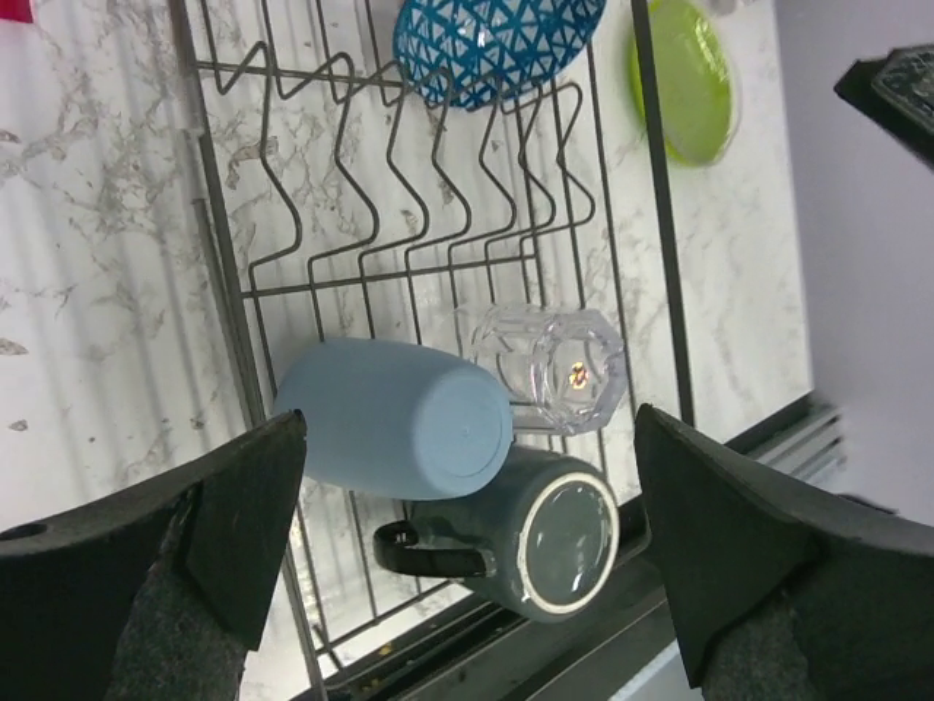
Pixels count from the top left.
1. On which side of the gripper does the dark grey mug appear in the picture, right or left?
Right.
2. In the wrist camera's frame, what's the left/right, up/down and forward/back translation from the dark grey mug seen at (530, 541) to the dish rack seen at (361, 211)?
9.5 cm to the left, 17.5 cm up and 6.5 cm forward.
3. Using the dark grey mug as the origin, is the cup up or down along the image's vertical axis?
Up.
4. To head to the bowl seen at (482, 50), should the dish rack seen at (361, 211) move down or up in the image?
Up.
5. What depth direction, closer to the camera or farther from it, takes the cup to the bowl seen at (482, 50)?
Farther.
6. Along the image's horizontal axis, which side of the jaws does the cup fall on?
Left.
